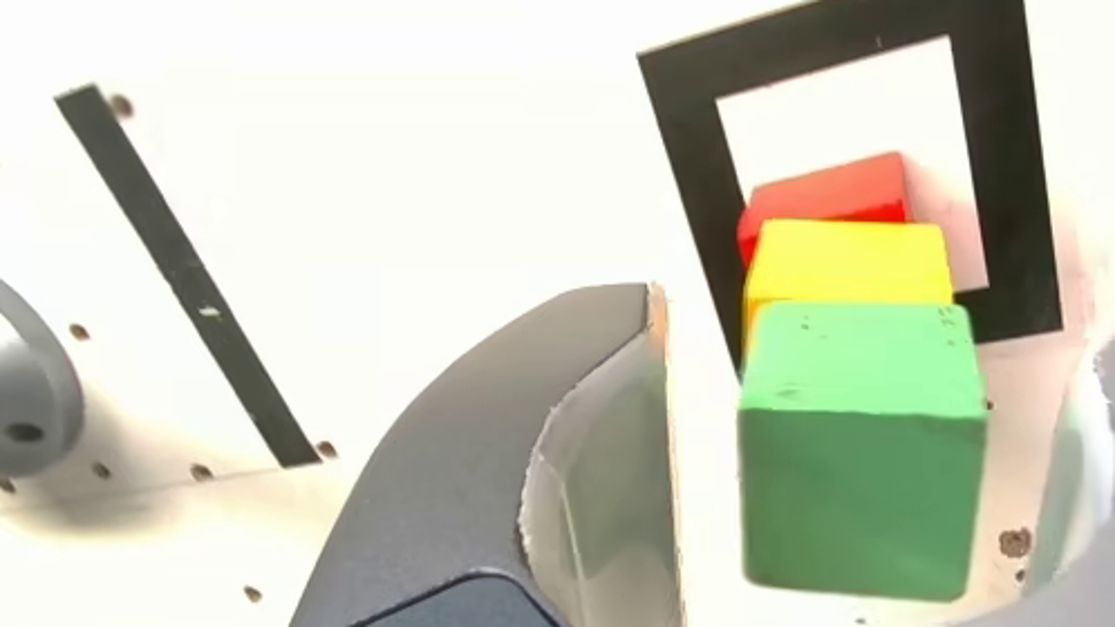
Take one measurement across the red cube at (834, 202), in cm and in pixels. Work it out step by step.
Actual span ~ 4.3 cm
Edge pixels: (738, 231), (904, 182)
Span in pixels = sqrt((904 - 738)**2 + (231 - 182)**2) = 173 px
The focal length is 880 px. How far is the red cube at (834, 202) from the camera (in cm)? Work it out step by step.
Depth = focal length * actual span / span in pixels = 880 * 4.3 / 173 = 21.9 cm
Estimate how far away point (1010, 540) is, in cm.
29.3
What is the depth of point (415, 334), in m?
0.299
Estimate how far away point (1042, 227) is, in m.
0.238
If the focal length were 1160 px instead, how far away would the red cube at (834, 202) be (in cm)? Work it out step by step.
Depth = focal length * actual span / span in pixels = 1160 * 4.3 / 173 = 28.8 cm
